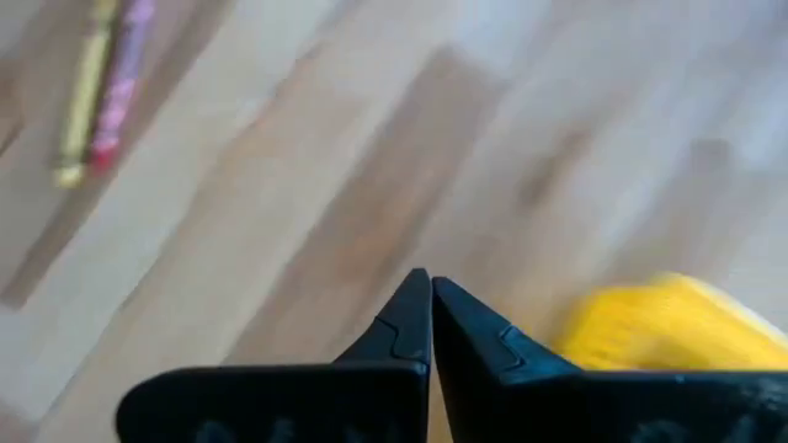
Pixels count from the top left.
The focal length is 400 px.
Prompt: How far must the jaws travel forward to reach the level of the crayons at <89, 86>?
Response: 9.2 cm

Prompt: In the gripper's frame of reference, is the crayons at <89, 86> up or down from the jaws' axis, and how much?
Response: up: 5.0 cm

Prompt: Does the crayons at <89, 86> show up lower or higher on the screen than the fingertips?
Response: higher

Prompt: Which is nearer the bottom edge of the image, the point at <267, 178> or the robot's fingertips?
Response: the robot's fingertips

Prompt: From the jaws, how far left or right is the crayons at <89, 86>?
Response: left: 15.2 cm

